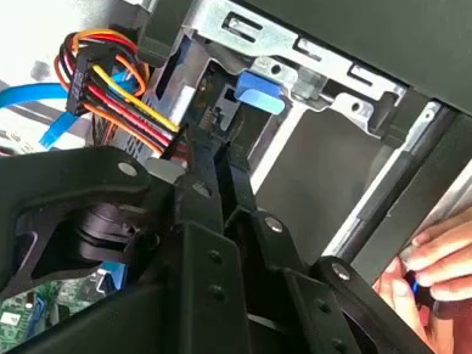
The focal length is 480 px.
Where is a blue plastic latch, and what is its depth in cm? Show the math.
Location: (256, 91)
Opposite edges: (238, 84), (284, 102)
Size in pixels = sqrt((284 - 238)^2 + (102 - 84)^2) = 49 px
Physical size ≈ 1.7 cm
Distance from the camera = focal length * physical size / size in pixels = 480 * 1.7 / 49 = 16.7 cm
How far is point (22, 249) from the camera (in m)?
0.093
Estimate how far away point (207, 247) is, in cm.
9.7
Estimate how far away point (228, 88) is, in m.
0.168
